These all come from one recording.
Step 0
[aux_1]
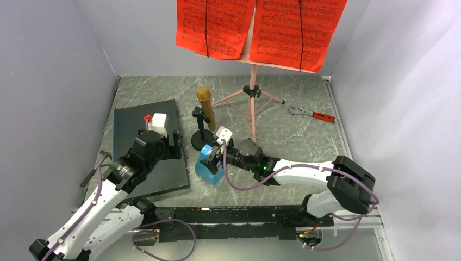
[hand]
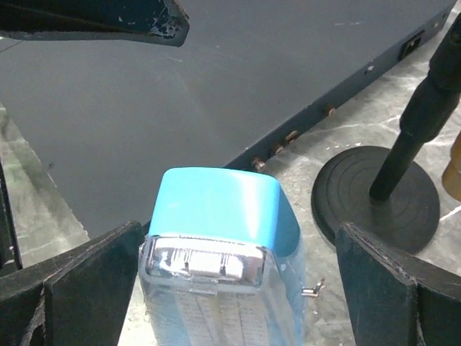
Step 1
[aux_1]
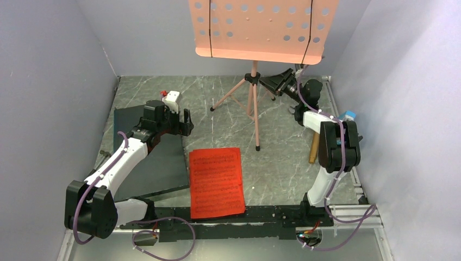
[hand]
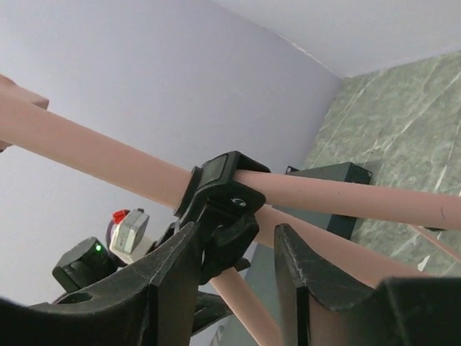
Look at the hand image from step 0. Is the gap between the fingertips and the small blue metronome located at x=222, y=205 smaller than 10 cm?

Yes.

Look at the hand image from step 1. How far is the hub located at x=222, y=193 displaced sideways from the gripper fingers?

0.7 cm to the left.

